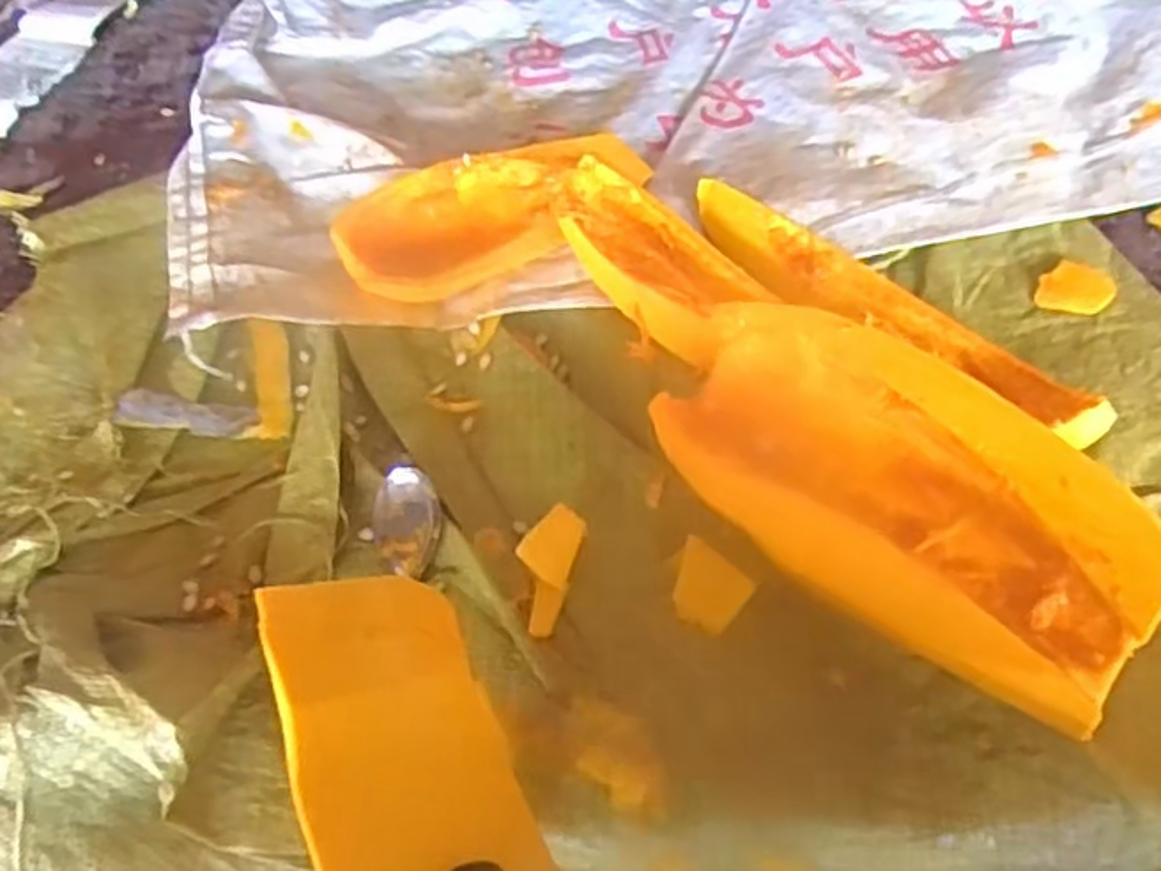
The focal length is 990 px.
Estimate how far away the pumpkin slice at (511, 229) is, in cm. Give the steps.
Edge pixels: (344, 269), (635, 152)
Real size ≈ 22.2 cm
Apparent size = √((635 − 344)² + (269 − 152)²) = 314 px
Distance = focal length × real size / apparent size = 990 × 22.2 / 314 = 70.0 cm
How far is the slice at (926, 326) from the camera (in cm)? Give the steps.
Edge pixels: (696, 207), (1100, 439)
Real size ≈ 29.6 cm
Apparent size = √((1100 − 696)² + (439 − 207)²) = 466 px
Distance = focal length × real size / apparent size = 990 × 29.6 / 466 = 62.9 cm
